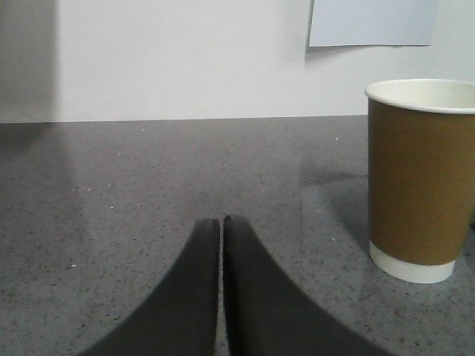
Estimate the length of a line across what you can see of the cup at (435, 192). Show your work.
True size ≈ 15.0 cm
Endpoints: (435, 79), (435, 283)
Size in pixels = 283 − 79 = 204 px
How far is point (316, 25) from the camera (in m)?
0.654
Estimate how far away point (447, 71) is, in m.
0.692
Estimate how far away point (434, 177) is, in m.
0.273
